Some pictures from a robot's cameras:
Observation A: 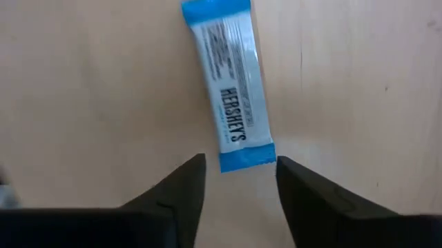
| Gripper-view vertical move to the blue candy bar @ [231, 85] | up |
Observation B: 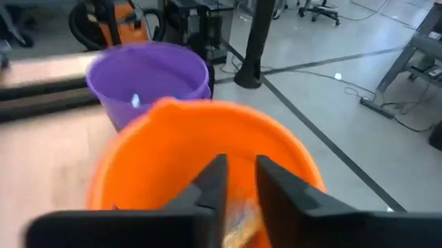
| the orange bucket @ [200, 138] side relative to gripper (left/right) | left |
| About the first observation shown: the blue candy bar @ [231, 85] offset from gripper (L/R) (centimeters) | 0.6 to the left |
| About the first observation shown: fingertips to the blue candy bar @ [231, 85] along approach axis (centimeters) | 2.2 |
